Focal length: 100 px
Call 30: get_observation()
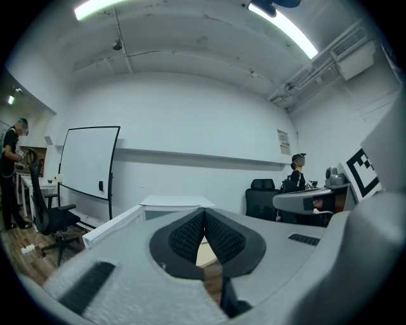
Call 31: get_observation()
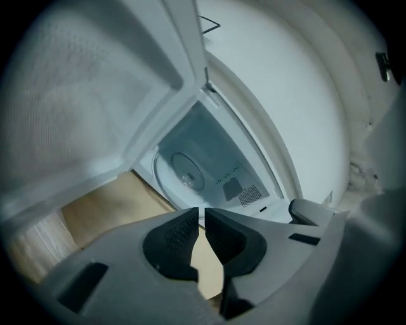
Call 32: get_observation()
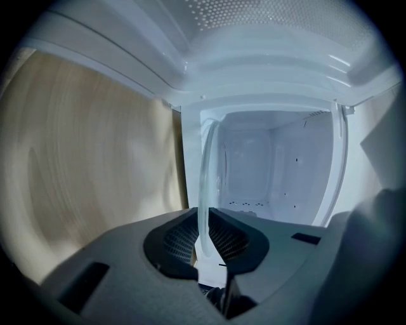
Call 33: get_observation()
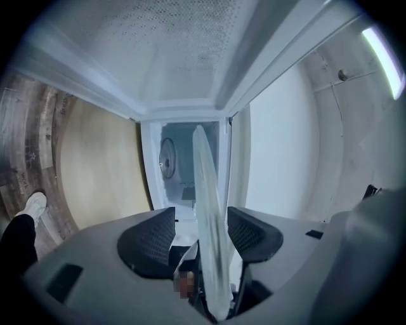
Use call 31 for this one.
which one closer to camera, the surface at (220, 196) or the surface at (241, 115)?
the surface at (241, 115)
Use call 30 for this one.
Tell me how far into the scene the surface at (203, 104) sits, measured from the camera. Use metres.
1.39 metres
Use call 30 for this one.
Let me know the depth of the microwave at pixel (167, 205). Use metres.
0.48 metres
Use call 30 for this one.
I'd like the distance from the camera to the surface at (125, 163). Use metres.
1.16 metres
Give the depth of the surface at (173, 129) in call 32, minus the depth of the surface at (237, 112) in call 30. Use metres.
-1.38 metres
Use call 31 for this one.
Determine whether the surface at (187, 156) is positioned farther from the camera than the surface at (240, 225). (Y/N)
Y
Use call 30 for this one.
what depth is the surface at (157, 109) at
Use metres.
1.23 metres
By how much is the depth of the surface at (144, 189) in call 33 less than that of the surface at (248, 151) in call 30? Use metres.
1.15 metres
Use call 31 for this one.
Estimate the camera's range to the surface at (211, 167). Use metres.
0.47 metres
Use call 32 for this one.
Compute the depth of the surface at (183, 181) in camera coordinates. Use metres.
0.16 metres
